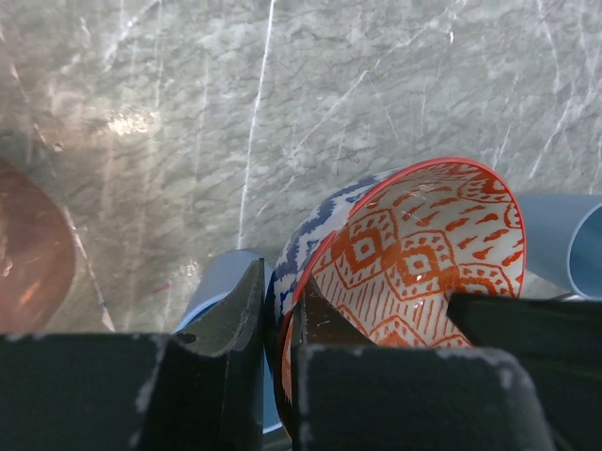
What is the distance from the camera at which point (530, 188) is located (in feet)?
1.186

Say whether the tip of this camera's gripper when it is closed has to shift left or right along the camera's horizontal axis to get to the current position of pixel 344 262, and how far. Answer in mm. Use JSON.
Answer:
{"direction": "right", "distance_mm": 26}

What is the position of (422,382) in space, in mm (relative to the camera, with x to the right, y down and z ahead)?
(11, 13, 32)

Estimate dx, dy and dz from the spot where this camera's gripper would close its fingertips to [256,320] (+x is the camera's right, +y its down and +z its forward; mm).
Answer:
(-5, 5, -60)

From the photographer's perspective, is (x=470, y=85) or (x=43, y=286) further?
(x=470, y=85)

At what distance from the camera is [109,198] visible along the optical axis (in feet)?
0.927

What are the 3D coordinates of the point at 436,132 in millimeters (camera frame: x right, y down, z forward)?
(123, -86, 328)

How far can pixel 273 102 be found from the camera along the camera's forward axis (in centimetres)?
29.4

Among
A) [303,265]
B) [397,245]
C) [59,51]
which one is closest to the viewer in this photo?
[303,265]

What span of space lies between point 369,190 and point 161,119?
22.2 centimetres

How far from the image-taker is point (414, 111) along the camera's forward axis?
0.320 metres

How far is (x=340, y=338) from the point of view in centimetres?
7.6

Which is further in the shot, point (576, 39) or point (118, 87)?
point (576, 39)

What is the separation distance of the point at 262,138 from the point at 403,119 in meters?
0.123

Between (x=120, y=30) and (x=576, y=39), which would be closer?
(x=120, y=30)

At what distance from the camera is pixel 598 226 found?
0.293 meters

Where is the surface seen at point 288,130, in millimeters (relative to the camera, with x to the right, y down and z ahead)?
(-9, -80, 301)

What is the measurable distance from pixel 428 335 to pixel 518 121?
26.7cm

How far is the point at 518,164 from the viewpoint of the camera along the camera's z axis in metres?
0.353

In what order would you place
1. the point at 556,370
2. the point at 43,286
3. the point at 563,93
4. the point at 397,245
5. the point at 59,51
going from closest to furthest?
the point at 556,370 → the point at 397,245 → the point at 59,51 → the point at 43,286 → the point at 563,93

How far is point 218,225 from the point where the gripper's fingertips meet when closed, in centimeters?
16.8

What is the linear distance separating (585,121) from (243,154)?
337mm

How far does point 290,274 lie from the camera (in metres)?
0.107

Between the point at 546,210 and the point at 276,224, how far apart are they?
0.711 ft

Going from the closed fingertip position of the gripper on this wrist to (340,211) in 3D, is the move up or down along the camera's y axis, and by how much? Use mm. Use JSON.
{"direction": "up", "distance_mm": 22}

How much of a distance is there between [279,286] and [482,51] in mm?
320

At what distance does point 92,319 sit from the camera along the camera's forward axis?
0.298 m
